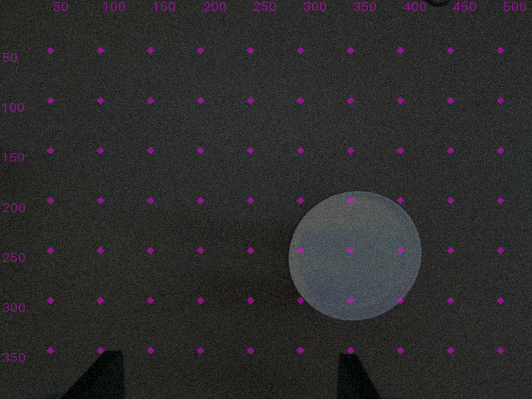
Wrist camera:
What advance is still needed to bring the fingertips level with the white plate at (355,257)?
360mm

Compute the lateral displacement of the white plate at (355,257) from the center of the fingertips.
Right 154mm

